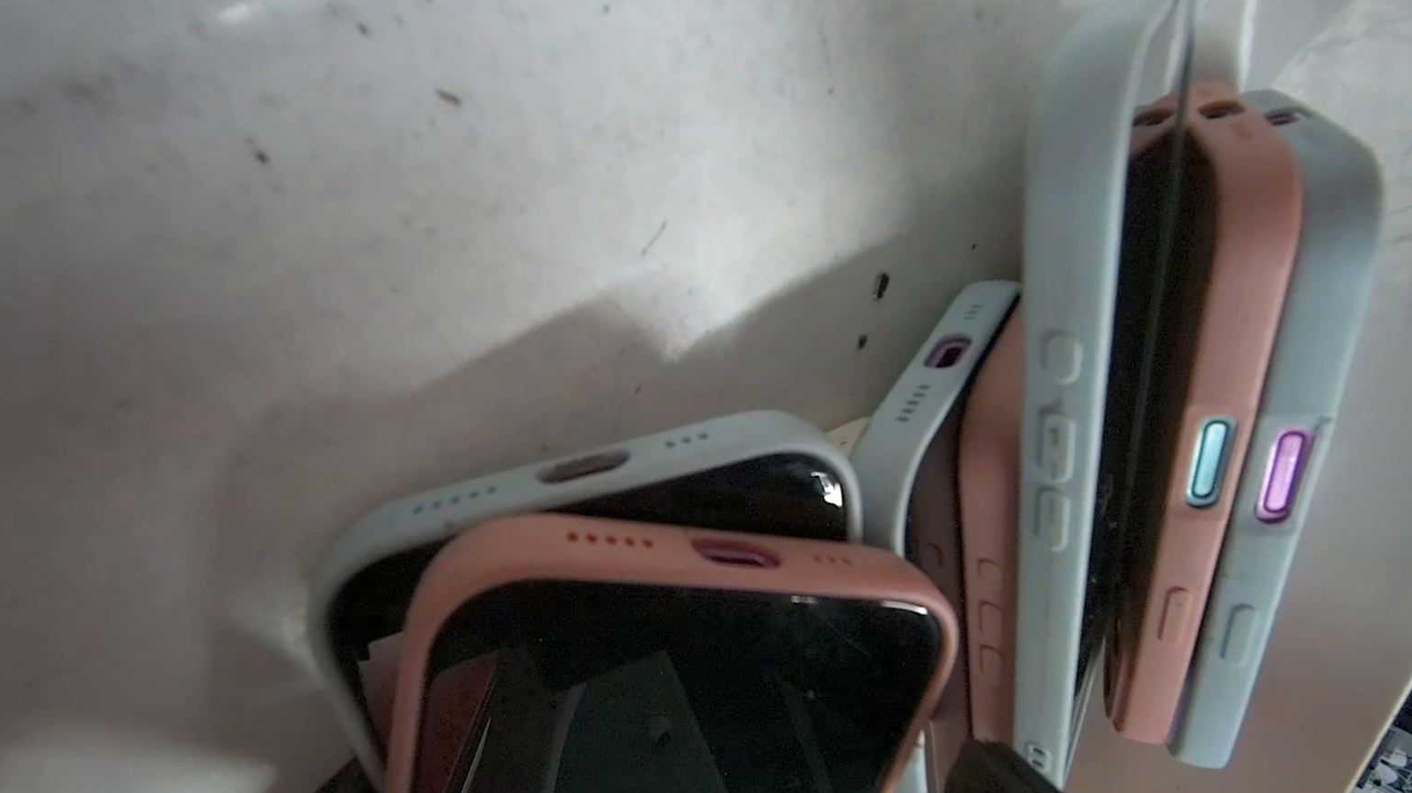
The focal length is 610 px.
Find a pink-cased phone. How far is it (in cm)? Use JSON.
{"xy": [1236, 239], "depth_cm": 10.1}
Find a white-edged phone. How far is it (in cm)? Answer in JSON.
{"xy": [908, 447], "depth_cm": 9.4}
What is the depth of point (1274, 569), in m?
0.128
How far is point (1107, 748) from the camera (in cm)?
20.3
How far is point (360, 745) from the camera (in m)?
0.079
